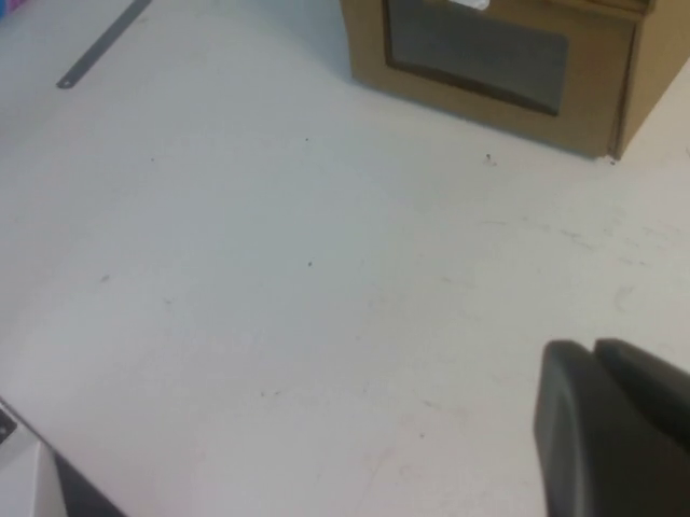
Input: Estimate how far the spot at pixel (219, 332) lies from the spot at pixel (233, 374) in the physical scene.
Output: ~1.7 inches.
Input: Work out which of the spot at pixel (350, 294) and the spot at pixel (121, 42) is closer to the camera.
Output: The spot at pixel (350, 294).
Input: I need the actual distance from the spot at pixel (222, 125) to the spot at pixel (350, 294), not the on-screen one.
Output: ~10.7 inches.
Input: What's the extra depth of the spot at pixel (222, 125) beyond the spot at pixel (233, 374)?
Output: ~7.3 inches.
